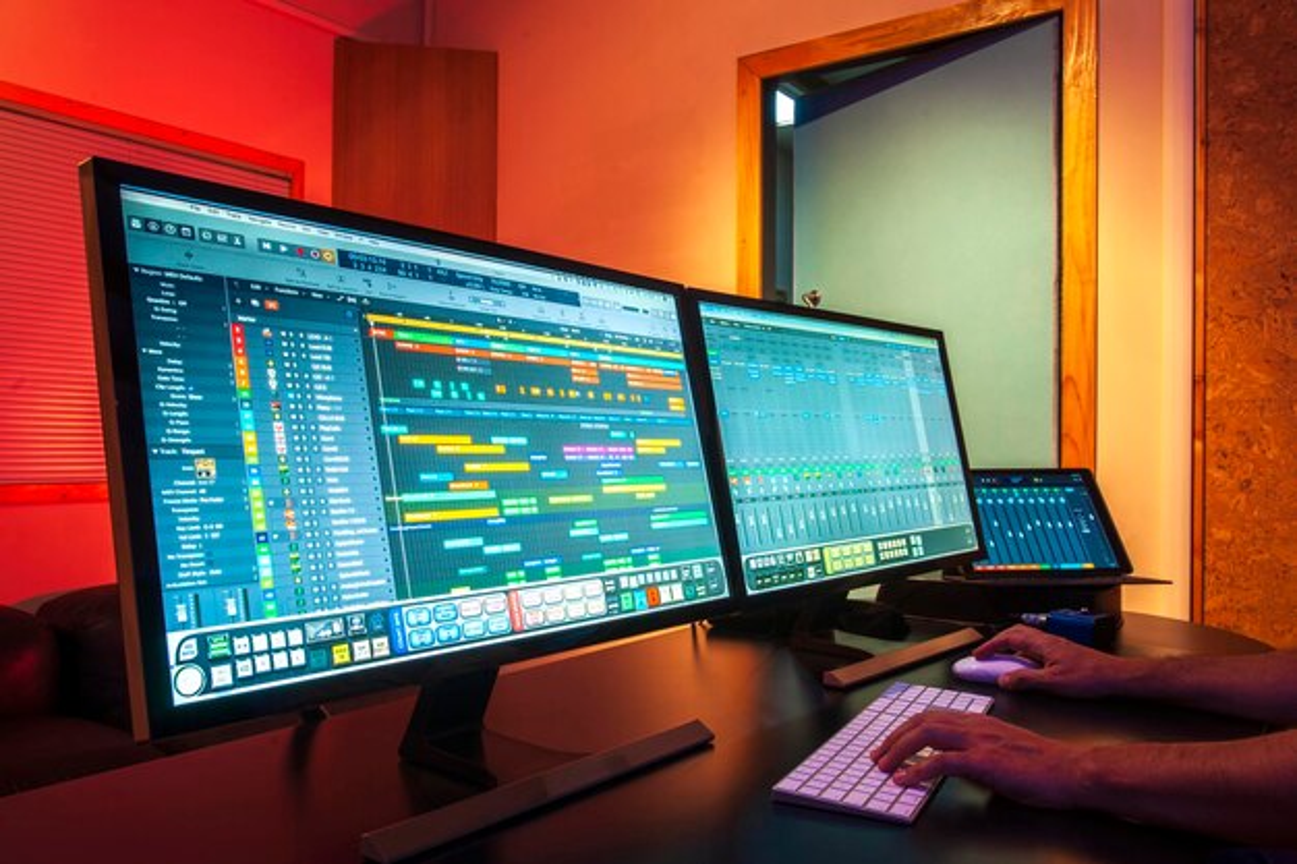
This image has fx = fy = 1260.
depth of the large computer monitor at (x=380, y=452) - 0.990 m.
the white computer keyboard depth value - 1.078 m.
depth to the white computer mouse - 1.426 m.
